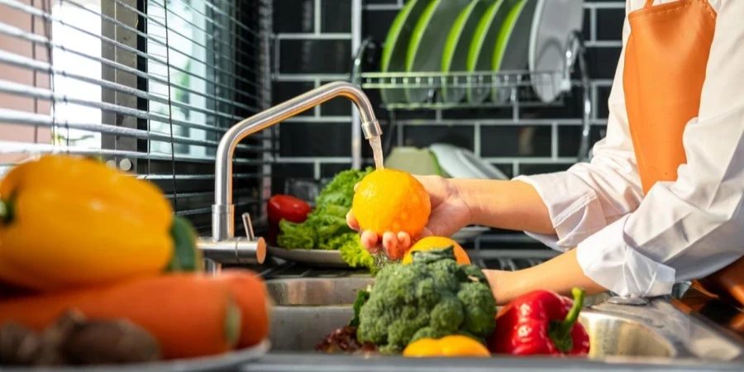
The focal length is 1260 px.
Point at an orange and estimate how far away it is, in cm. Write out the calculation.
Pixel: (391, 203)
Edges: (354, 195), (431, 212)
Apparent size = √((431 − 354)² + (212 − 195)²) = 79 px
Actual size ≈ 9.0 cm
Depth = focal length × actual size / apparent size = 1260 × 9.0 / 79 = 143.5 cm
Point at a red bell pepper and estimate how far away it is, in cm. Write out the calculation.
Pixel: (541, 326)
Edges: (493, 331), (580, 323)
Apparent size = √((580 − 493)² + (331 − 323)²) = 87 px
Actual size ≈ 8.0 cm
Depth = focal length × actual size / apparent size = 1260 × 8.0 / 87 = 115.9 cm
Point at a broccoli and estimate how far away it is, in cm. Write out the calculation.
Pixel: (426, 302)
Edges: (359, 316), (489, 289)
Apparent size = √((489 − 359)² + (316 − 289)²) = 133 px
Actual size ≈ 12.0 cm
Depth = focal length × actual size / apparent size = 1260 × 12.0 / 133 = 113.7 cm
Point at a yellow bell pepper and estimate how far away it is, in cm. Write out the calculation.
Pixel: (446, 347)
Edges: (403, 350), (485, 347)
Apparent size = √((485 − 403)² + (350 − 347)²) = 82 px
Actual size ≈ 7.0 cm
Depth = focal length × actual size / apparent size = 1260 × 7.0 / 82 = 107.6 cm
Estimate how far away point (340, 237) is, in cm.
184.3
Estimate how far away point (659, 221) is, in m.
1.366
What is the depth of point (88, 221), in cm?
86.5
